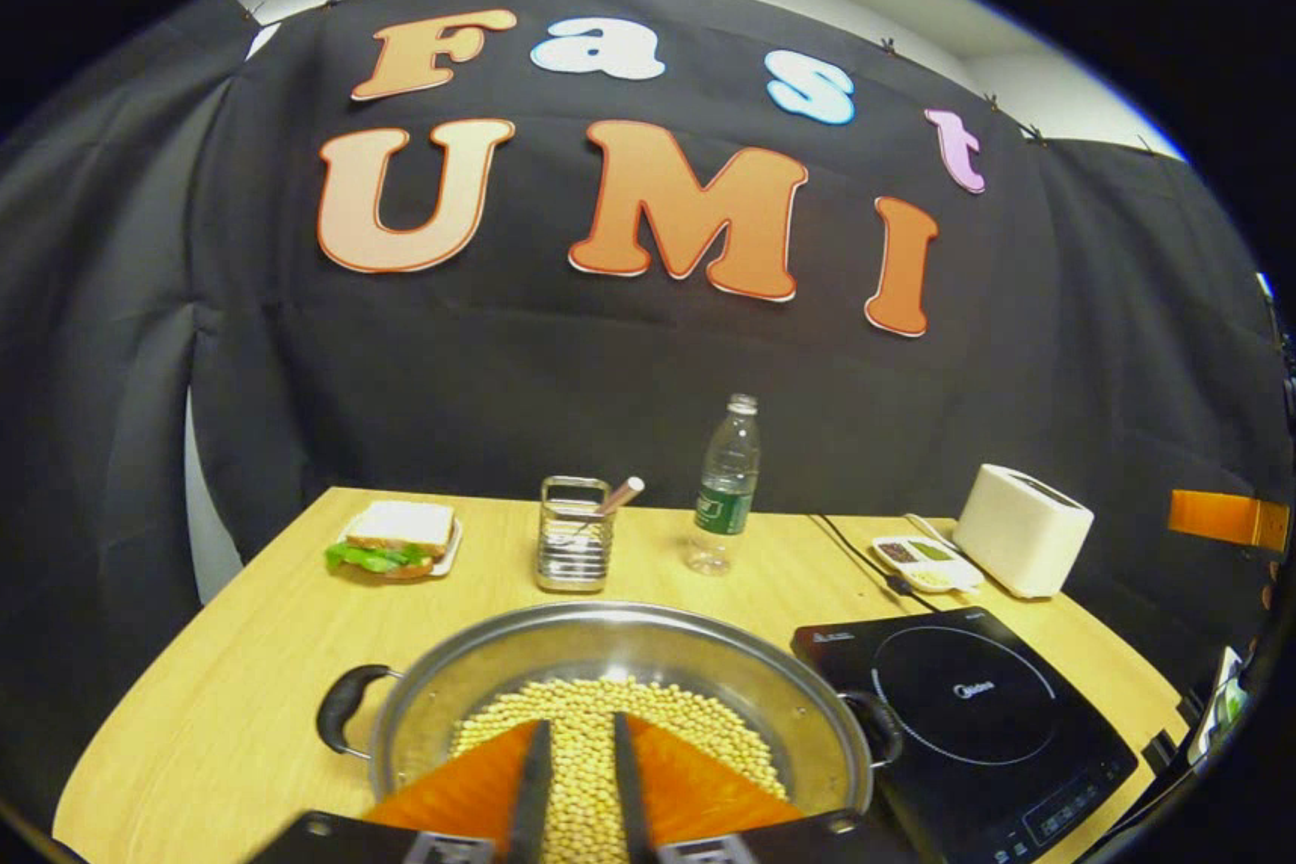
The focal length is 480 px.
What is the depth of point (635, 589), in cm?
52.2
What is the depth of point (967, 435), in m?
0.804
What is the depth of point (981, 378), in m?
0.745
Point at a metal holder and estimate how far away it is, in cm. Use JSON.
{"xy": [576, 532], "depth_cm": 49.1}
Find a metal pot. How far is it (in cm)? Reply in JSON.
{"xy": [636, 641], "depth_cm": 32.9}
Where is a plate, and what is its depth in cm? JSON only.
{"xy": [441, 565], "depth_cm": 50.8}
